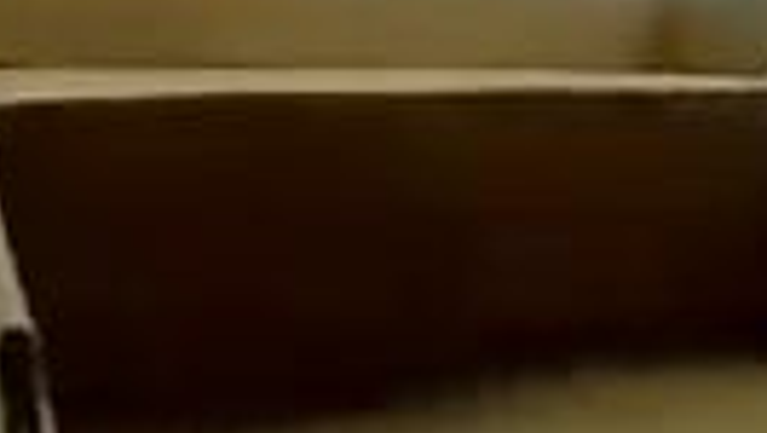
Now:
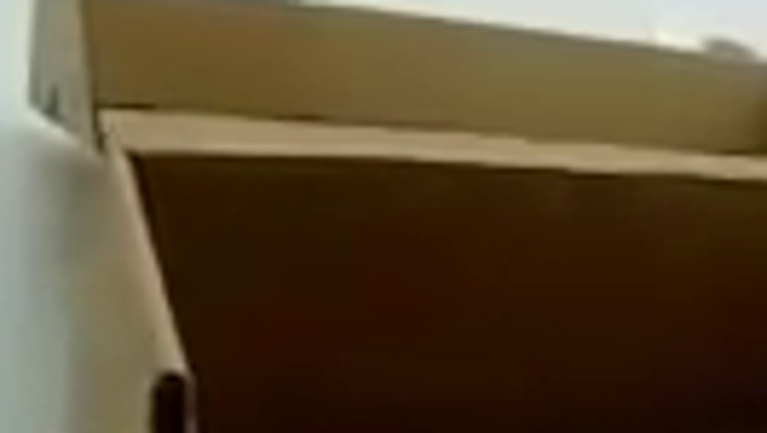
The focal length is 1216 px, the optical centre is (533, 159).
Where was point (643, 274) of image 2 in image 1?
[521, 196]
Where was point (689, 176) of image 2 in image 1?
[559, 92]
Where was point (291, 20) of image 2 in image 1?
out of view
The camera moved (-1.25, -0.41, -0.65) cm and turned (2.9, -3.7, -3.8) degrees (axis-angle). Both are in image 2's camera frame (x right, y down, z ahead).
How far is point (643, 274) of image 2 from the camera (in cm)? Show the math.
Same point in image 1: (521, 196)
Lens distortion: small
With the camera's turn undone = (521, 196) rotated by (-2.9, 3.7, 3.8) degrees = (595, 260)
Parallax in x = 595 - 643 = -48 px
Pixels from centre = 595 - 533 = 62 px
Depth = (focal length * move right - pixels from centre * move ahead) / parallax = (1216 * (-1.25) - 62 * (-0.65)) / (-48) = (-1520 - (-40.3)) / (-48) = -1479.7 / (-48) = 30.8 cm
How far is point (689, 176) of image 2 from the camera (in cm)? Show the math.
Same point in image 1: (559, 92)
Lens distortion: small
With the camera's turn undone = (559, 92) rotated by (-2.9, 3.7, 3.8) degrees = (640, 158)
Parallax in x = 640 - 689 = -49 px
Pixels from centre = 640 - 533 = 107 px
Depth = (focal length * move right - pixels from centre * move ahead) / parallax = (1216 * (-1.25) - 107 * (-0.65)) / (-49) = (-1520 - (-69.55)) / (-49) = -1450.45 / (-49) = 29.6 cm
